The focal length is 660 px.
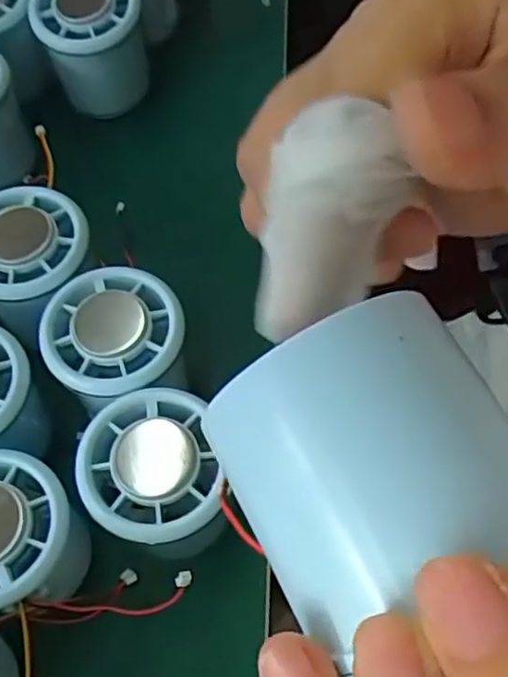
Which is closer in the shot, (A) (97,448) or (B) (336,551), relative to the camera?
(B) (336,551)

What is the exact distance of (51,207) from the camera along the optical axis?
0.297 meters

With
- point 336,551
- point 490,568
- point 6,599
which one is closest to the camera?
point 490,568

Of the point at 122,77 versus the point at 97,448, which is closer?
the point at 97,448

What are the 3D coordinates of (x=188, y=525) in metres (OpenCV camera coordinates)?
(-0.023, 0.065, 0.227)

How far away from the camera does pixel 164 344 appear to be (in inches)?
10.29

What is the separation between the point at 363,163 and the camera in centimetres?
12.7

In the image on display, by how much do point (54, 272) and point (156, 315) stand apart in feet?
0.161

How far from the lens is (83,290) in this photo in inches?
10.78

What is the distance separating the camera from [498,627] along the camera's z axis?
0.259ft

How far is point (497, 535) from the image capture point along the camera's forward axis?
0.323ft

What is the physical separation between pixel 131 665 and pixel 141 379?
0.379 feet

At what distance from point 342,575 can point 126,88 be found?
343 mm

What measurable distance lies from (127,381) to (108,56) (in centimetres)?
19.4

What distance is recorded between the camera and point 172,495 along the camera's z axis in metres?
0.229

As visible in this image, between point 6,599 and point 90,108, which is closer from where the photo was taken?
point 6,599

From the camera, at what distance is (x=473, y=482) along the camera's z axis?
0.337 ft

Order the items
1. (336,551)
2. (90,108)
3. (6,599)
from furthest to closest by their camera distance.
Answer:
1. (90,108)
2. (6,599)
3. (336,551)

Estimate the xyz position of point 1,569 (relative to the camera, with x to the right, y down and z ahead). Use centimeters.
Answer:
(-8.7, 8.0, 22.1)

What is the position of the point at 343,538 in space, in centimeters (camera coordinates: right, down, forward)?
(1.4, 3.2, 10.5)

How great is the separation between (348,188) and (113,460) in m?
0.146

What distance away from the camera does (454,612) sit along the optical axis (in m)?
0.082

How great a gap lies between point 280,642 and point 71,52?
0.333 meters
